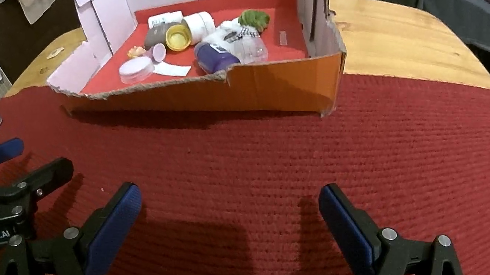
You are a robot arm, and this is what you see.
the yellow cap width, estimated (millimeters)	30
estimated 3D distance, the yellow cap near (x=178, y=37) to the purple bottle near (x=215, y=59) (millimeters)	98
